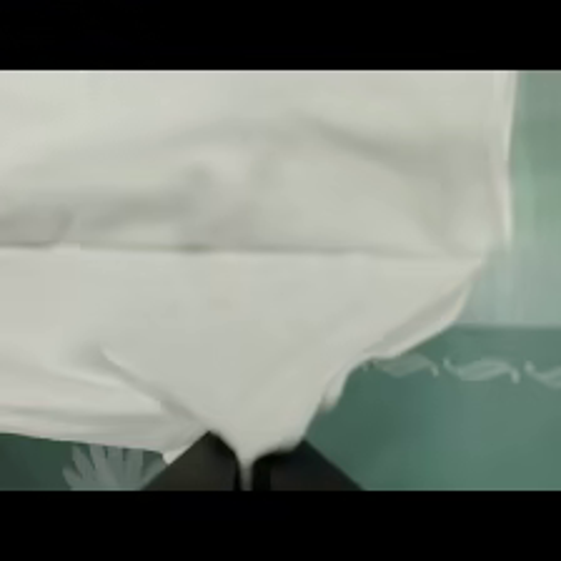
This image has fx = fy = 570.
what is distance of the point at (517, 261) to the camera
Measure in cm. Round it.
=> 26
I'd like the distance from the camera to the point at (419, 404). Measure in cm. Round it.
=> 28
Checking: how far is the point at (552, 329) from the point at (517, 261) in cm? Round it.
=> 3
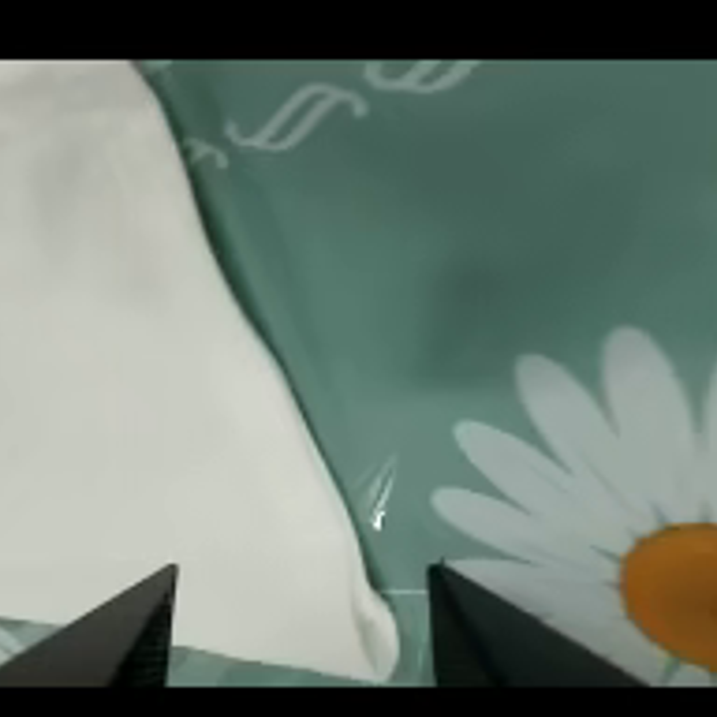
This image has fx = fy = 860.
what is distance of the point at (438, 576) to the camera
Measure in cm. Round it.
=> 19
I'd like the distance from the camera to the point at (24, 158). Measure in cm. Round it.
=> 23
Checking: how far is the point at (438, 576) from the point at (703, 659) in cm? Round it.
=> 7
